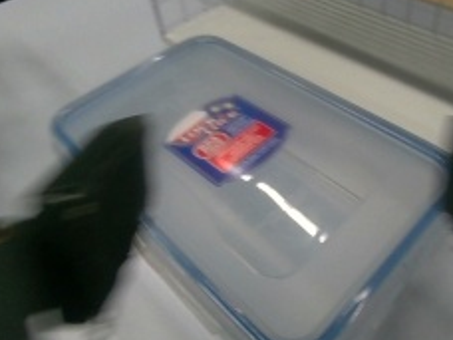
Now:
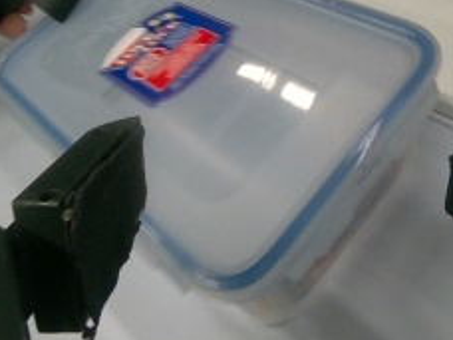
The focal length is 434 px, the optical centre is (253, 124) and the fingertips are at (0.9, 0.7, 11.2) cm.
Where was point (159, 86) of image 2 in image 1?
[222, 168]
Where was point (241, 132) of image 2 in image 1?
[294, 225]
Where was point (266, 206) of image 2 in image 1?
[319, 297]
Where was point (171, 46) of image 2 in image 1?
[232, 133]
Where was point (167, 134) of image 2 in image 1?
[232, 212]
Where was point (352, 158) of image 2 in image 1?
[388, 267]
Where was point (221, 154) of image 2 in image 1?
[279, 243]
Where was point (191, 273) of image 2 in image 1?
out of view
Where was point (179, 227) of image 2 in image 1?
[243, 298]
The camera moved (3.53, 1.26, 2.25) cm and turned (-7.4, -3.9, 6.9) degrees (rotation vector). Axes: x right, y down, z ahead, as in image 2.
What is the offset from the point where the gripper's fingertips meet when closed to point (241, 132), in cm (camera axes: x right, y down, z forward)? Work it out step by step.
Match in image 1: (294, 225)
Lens distortion: small
With the camera's turn undone = (294, 225) rotated by (7.4, 3.9, -6.9) degrees = (331, 161)
Parallax in x = 331 − 241 = 90 px
Pixels from centre = 331 − 253 = 78 px
Depth = (focal length × move right − pixels from centre × move ahead) ÷ parallax = (434 × 3.53 − 78 × 2.25) ÷ 90 = (1532.02 − 175.5) ÷ 90 = 1356.52 ÷ 90 = 15.1 cm
Right of the camera = (x − centre x) × depth ÷ focal length = (241 − 253) × 15.1 ÷ 434 = -0.4 cm
Down from the camera = (y − centre y) × depth ÷ focal length = (132 − 124) × 15.1 ÷ 434 = 0.3 cm
Offset = (right, down, depth) − fingertips = (-0.4, 0.3, 15.1) − (0.9, 0.7, 11.2) = (-1.3, -0.4, 3.9) cm
Is that point where the fingertips would close? no
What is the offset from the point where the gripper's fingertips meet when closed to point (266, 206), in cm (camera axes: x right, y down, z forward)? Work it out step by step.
Match in image 1: (319, 297)
Lens distortion: small
With the camera's turn undone = (319, 297) rotated by (7.4, 3.9, -6.9) degrees = (363, 226)
Parallax in x = 363 − 266 = 97 px
Pixels from centre = 363 − 253 = 110 px
Depth = (focal length × move right − pixels from centre × move ahead) ÷ parallax = (434 × 3.53 − 110 × 2.25) ÷ 97 = (1532.02 − 247.5) ÷ 97 = 1284.52 ÷ 97 = 13.2 cm
Right of the camera = (x − centre x) × depth ÷ focal length = (266 − 253) × 13.2 ÷ 434 = 0.4 cm
Down from the camera = (y − centre y) × depth ÷ focal length = (206 − 124) × 13.2 ÷ 434 = 2.5 cm
Offset = (right, down, depth) − fingertips = (0.4, 2.5, 13.2) − (0.9, 0.7, 11.2) = (-0.5, 1.8, 2.0) cm
Is that point where the fingertips would close? no
